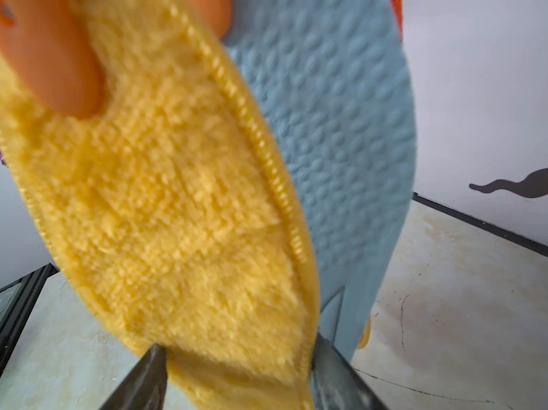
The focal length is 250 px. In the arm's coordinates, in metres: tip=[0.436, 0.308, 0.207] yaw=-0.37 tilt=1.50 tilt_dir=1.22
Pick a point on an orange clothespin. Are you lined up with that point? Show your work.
Orange clothespin: pixel (34, 30)
Spot straight below the gripper: (240, 355)
Error right in the image ≈ -0.010 m
Error up in the image ≈ -0.003 m
Image right, in the arm's axes = (cos(yaw), sin(yaw)) = (cos(-0.37), sin(-0.37)) = (0.932, -0.362)
Image up, in the arm's axes = (-sin(yaw), cos(yaw)) = (0.362, 0.932)
Move = error right * image right + error up * image up = -0.010 * (0.932, -0.362) + (-0.003) * (0.362, 0.932) = (-0.010, 0.001) m
Goal = tip + move = (0.436, 0.308) + (-0.010, 0.001) = (0.426, 0.309) m
Distance to move = sqrt((-0.010)^2 + 0.001^2) = 0.010 m
Lined up (within 0.02 m)? 0.010 < 0.02, so yes
